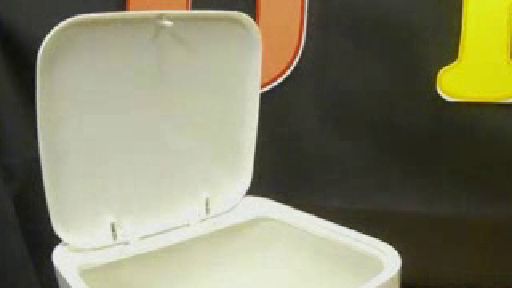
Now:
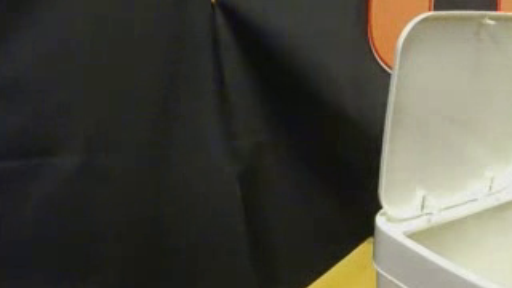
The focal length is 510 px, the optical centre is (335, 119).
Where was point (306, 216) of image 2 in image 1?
hidden
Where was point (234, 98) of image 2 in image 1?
[1, 112]
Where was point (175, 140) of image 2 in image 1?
out of view
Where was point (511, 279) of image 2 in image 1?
out of view
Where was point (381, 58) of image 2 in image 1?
hidden
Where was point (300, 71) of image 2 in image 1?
hidden
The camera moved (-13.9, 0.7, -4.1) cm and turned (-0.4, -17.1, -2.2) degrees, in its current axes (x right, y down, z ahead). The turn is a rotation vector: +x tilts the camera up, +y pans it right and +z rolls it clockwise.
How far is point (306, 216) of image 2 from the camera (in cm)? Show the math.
Match in image 1: hidden, so can't triangulate
Depth ~ 92.7 cm
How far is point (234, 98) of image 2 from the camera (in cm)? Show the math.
Match in image 1: (1, 112)
Lens distortion: too large to triangulate
Depth ~ 90.0 cm
